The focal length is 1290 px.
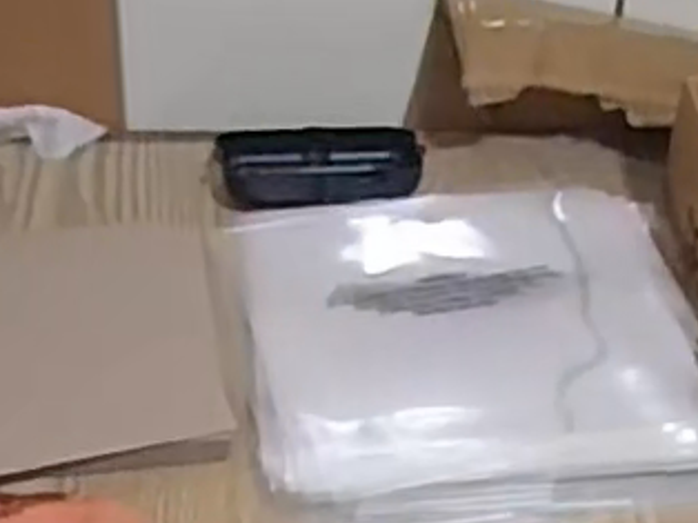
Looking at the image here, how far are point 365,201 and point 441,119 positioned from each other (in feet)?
0.403

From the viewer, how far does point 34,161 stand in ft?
2.464

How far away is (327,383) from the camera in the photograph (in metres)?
0.576

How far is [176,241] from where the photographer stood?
673 millimetres

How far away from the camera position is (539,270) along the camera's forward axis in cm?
64.8

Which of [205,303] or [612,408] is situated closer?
[612,408]

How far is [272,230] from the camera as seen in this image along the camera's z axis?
0.680 meters

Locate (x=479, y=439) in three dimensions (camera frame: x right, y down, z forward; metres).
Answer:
(0.056, 0.077, 0.551)

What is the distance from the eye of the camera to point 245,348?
59.5cm

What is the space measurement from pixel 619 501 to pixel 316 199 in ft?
0.883

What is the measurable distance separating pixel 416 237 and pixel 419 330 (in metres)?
0.077

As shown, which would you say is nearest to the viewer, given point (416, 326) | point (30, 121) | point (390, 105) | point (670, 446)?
point (670, 446)

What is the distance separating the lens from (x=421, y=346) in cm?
60.0

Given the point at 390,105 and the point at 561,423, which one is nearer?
the point at 561,423

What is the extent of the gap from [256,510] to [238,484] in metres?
0.019

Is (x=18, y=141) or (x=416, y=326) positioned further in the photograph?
(x=18, y=141)

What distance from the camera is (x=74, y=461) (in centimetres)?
54.9

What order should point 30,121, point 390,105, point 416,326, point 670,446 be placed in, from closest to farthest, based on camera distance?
point 670,446 < point 416,326 < point 30,121 < point 390,105

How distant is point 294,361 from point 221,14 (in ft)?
0.946

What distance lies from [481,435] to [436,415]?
2.3 cm

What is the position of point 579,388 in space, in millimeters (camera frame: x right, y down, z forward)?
(104, 57, 574)

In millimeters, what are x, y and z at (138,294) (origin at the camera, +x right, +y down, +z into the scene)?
(-99, 17, 628)

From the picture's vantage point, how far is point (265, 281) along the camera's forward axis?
2.084 ft
